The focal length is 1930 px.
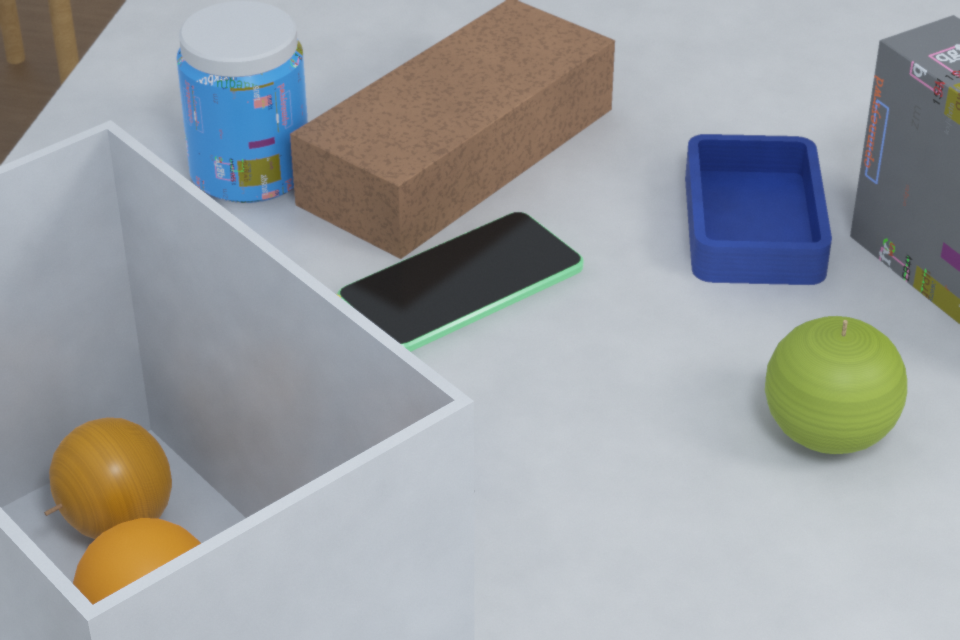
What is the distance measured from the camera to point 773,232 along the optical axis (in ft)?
4.34

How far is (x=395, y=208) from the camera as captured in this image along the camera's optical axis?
128.0 centimetres

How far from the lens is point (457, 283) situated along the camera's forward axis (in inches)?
50.06

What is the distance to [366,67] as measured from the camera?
1495mm

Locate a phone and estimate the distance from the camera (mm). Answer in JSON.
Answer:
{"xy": [463, 279], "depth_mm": 1275}

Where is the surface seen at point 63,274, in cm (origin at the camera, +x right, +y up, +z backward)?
(-22.9, 2.5, -106.1)

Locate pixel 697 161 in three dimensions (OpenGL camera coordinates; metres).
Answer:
(0.151, 0.110, -1.343)

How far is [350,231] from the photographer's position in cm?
132.5

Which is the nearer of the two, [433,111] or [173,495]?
[173,495]

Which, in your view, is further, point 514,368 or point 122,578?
point 514,368

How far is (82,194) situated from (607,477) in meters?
0.34

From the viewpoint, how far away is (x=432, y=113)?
1333 mm

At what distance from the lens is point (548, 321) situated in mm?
1254

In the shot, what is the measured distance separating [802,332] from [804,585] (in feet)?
0.50

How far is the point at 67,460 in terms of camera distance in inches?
41.72

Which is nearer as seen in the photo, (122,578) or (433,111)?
(122,578)

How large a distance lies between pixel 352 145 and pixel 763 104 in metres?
0.34

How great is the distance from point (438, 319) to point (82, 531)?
283mm

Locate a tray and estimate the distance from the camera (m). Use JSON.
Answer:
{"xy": [756, 210], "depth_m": 1.344}
